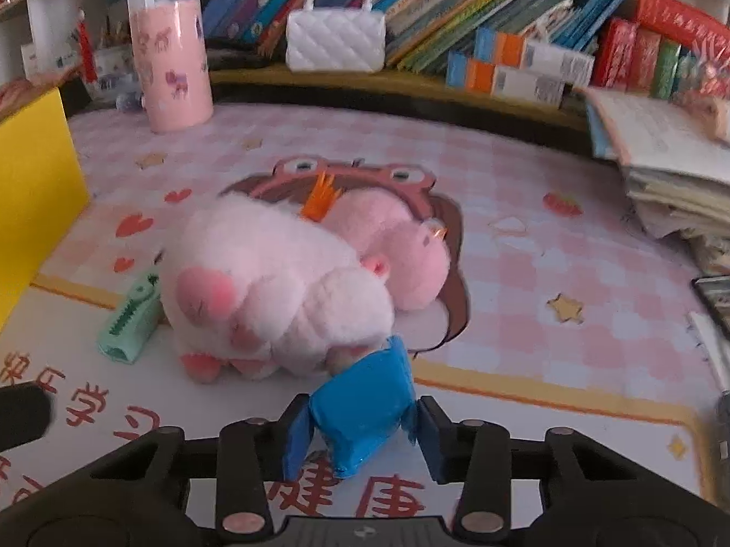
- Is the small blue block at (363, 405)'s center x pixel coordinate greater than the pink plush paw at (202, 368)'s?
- Yes
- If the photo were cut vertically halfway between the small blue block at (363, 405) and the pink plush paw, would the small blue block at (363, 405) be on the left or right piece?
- Right
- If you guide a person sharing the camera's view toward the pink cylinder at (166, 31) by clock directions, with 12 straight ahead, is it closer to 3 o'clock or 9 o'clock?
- 9 o'clock
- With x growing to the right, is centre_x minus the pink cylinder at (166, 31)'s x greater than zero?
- Yes
